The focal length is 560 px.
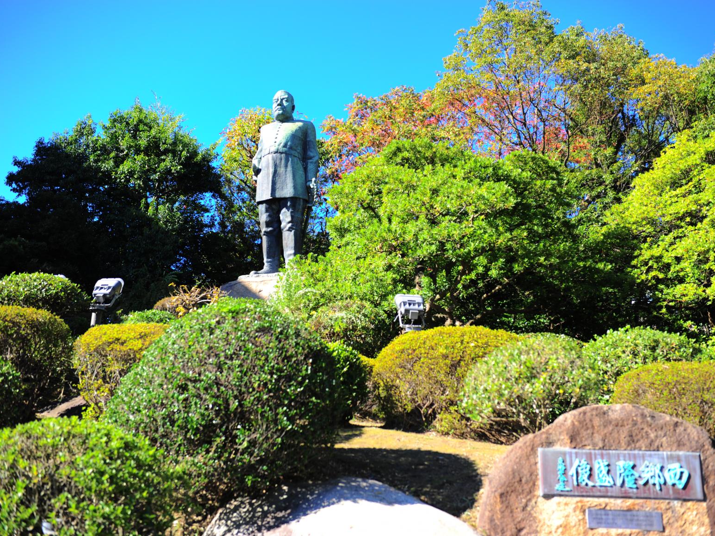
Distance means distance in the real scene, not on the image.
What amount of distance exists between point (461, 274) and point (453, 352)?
4.50 m

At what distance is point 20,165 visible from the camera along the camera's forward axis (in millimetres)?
18015

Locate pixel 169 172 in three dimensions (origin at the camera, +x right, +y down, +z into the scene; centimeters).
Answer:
(-639, -325, 1928)

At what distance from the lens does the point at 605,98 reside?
17157 mm

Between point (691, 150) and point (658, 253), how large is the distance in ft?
7.54

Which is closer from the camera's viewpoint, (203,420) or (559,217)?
(203,420)

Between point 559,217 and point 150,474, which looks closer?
point 150,474

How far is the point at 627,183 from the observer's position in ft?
55.7

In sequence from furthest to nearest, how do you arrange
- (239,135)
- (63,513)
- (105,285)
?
(239,135) > (105,285) > (63,513)

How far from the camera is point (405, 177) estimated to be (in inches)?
395

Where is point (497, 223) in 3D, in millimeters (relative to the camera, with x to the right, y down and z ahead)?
(2326, -733, 9262)

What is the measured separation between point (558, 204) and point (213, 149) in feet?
45.4

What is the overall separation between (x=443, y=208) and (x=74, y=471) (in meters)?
7.34

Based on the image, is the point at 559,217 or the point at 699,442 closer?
the point at 699,442

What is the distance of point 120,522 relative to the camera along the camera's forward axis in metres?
2.79

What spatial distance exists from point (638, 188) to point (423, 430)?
8.87 m

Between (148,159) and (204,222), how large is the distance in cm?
287

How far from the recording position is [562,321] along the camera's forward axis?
40.0ft

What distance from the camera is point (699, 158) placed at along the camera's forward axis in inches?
426

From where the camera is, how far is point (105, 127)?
1958cm

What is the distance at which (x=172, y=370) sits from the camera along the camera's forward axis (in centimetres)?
364

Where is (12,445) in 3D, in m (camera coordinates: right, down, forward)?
(-1.76, 0.91, 2.90)

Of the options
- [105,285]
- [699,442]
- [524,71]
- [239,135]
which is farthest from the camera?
[239,135]
